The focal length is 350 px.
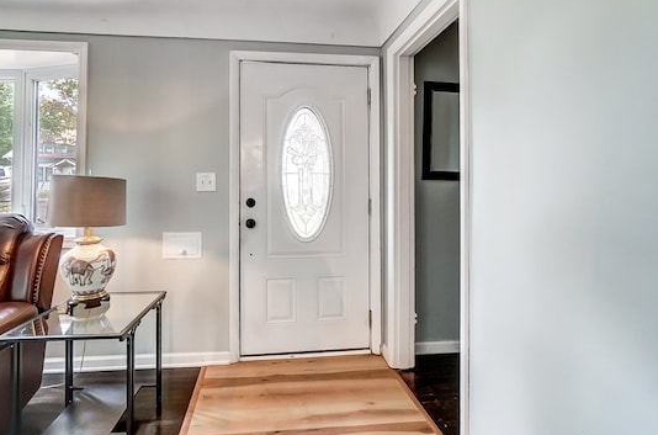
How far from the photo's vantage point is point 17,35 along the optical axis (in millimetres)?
1998

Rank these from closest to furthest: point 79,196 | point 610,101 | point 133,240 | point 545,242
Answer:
point 610,101 < point 545,242 < point 79,196 < point 133,240

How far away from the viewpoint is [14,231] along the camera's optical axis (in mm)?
1633

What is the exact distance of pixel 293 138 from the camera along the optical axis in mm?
2335

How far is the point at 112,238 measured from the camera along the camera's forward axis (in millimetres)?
2121

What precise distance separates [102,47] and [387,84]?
183cm

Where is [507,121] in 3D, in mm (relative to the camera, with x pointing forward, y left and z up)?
(1221, -600, 328)

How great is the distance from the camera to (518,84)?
3.83ft

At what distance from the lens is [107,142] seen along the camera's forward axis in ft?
6.90

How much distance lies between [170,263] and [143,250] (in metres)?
0.18

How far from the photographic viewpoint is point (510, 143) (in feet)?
3.96

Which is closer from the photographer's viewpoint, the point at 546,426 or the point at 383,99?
the point at 546,426

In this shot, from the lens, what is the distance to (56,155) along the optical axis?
2.25 m

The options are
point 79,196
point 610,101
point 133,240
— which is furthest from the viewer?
point 133,240

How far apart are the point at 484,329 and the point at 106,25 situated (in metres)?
2.65

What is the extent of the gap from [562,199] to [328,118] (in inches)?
64.1

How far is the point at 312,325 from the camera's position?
2.41 meters

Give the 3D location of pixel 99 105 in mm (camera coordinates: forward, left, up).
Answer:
(2087, 1448, 705)

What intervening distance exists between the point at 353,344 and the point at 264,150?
1463 millimetres

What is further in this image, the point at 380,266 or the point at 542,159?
the point at 380,266

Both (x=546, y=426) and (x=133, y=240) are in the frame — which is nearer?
(x=546, y=426)

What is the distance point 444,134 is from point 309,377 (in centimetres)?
180

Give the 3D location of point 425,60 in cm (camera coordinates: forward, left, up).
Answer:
(236, -64, 105)
